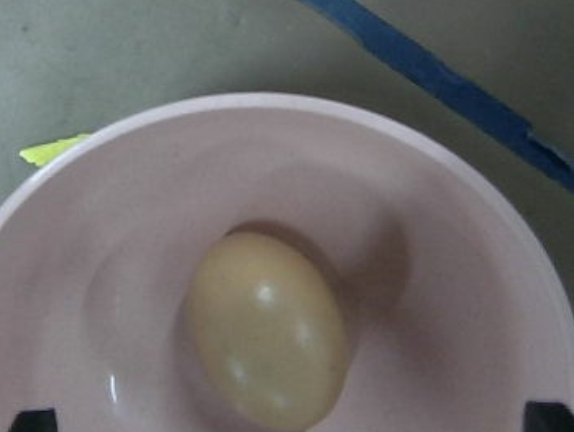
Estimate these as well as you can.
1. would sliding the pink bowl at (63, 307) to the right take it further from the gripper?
no
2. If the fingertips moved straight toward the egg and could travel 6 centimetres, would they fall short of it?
no
